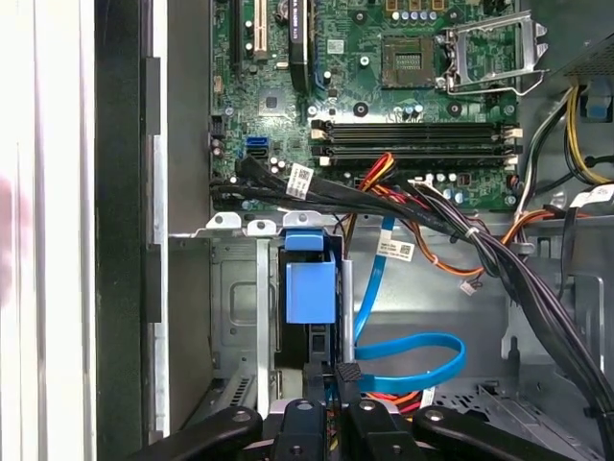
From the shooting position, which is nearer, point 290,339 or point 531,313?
point 290,339

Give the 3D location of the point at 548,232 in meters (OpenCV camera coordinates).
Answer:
(0.167, -0.001, 0.259)

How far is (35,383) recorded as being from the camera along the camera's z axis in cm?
32.8

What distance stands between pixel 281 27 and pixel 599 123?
27.1cm

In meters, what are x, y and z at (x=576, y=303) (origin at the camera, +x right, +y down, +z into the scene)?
(0.214, 0.054, 0.297)

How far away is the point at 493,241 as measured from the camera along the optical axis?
239 mm

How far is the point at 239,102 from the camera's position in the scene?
305mm

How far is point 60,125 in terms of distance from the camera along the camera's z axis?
1.076 feet

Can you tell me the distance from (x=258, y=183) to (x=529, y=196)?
208 mm

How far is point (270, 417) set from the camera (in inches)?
4.52

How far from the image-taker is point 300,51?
238mm

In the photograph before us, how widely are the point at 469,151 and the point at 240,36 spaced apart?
0.20 m

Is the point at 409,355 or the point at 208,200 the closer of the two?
the point at 208,200

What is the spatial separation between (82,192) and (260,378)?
257mm

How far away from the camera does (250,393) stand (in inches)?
10.68

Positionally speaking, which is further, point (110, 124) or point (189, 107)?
point (189, 107)

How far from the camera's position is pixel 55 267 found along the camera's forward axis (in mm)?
328
